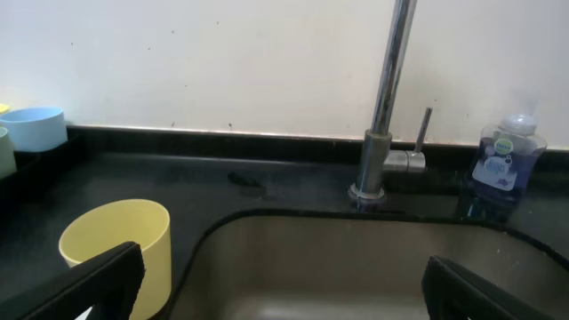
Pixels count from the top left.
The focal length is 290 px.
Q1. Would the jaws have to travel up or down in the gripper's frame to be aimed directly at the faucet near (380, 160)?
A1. In the gripper's frame, pointing straight at the faucet near (380, 160) requires the gripper to move down.

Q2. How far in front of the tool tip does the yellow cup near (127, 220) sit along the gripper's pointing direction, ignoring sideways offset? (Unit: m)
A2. Looks like 0.137 m.

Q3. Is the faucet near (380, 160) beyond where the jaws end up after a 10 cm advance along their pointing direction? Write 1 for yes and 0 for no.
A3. 1

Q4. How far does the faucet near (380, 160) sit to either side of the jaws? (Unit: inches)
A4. Approximately 5.0 in to the right.

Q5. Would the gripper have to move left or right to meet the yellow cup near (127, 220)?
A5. Left, no doubt.

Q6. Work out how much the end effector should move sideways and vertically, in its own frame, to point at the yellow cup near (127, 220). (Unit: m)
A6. The gripper should go 0.146 m to the left and 0.096 m down.

